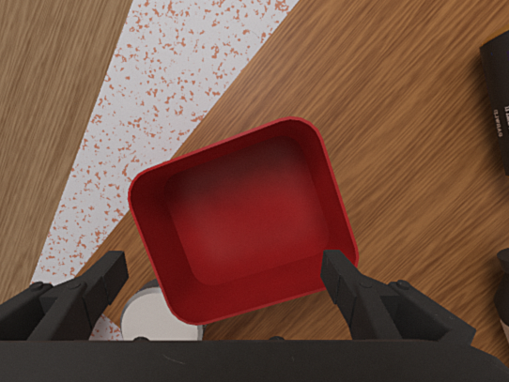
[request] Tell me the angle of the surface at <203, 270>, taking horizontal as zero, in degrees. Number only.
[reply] 0
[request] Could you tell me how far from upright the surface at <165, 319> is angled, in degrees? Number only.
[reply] 90
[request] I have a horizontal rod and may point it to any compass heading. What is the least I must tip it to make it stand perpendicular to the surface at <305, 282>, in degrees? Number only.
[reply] 0
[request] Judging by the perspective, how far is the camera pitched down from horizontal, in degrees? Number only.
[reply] 87
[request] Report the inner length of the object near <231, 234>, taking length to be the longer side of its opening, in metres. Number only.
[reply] 0.150
